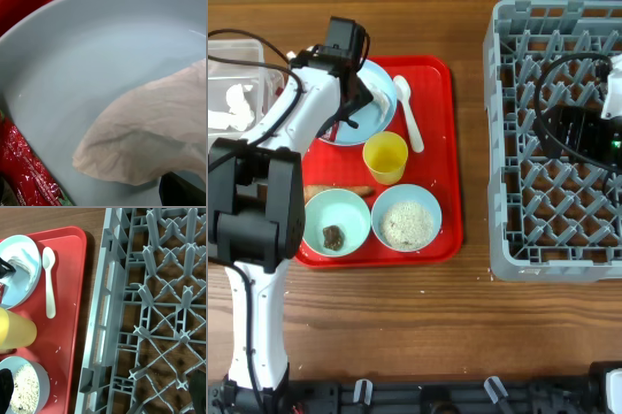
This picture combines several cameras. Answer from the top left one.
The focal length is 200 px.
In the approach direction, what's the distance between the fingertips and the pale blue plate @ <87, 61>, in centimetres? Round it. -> 3 centimetres
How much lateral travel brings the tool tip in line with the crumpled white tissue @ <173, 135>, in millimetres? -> 47 millimetres right
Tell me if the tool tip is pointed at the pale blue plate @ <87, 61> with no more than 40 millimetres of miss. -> no
